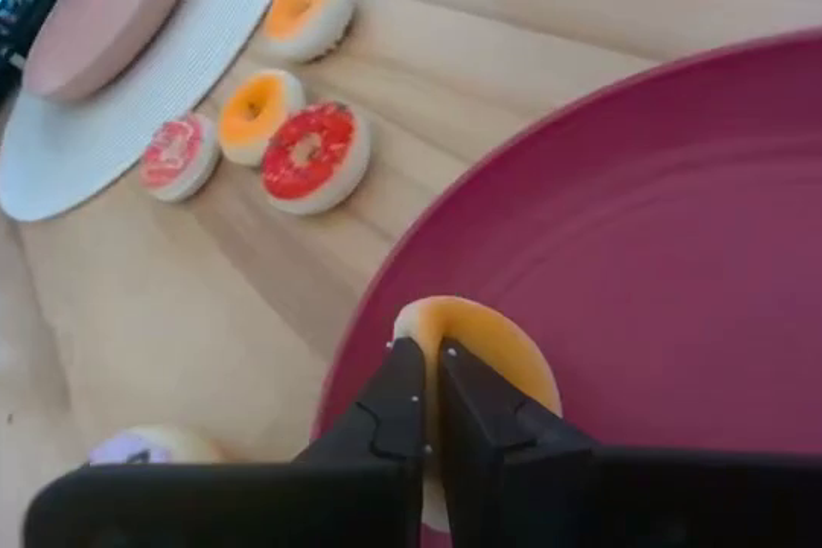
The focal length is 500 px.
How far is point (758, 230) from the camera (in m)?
0.114
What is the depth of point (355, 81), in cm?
22.4
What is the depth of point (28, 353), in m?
0.290
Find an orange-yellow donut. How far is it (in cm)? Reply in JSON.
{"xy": [265, 101], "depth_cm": 22.6}
